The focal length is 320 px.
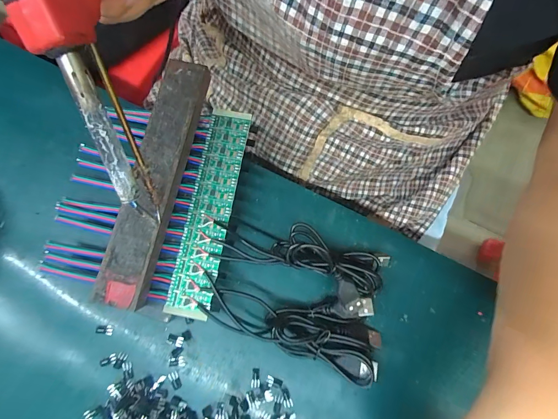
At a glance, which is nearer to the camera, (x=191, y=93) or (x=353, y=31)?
(x=353, y=31)

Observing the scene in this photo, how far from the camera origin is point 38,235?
9.76 inches

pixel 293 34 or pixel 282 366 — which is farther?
pixel 282 366

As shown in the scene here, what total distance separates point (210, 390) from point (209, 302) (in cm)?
6.7

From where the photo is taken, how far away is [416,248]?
275 millimetres

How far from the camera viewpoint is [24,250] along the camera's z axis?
0.796 ft

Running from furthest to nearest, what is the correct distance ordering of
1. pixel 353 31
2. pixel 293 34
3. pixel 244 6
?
pixel 244 6
pixel 293 34
pixel 353 31

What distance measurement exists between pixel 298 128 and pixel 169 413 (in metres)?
0.257

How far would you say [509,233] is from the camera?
10.10 inches

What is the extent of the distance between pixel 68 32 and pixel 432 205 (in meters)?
0.339

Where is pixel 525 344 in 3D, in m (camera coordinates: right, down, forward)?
(0.142, 0.078, 0.193)

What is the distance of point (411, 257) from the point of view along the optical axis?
27.2 centimetres

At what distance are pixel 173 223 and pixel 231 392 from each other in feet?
0.437

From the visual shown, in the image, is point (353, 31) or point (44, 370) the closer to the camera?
point (353, 31)

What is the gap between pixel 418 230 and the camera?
388mm

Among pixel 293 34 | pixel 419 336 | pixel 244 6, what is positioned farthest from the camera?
pixel 419 336

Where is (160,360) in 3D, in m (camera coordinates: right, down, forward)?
(-0.089, 0.113, 0.237)

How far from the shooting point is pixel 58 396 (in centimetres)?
22.7

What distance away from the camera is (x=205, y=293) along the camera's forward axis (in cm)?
23.3

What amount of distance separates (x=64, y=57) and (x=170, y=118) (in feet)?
0.282

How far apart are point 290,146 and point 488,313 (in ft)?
0.727

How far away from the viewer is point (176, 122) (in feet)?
0.791

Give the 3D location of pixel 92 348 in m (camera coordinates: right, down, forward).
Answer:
(-0.140, 0.104, 0.235)
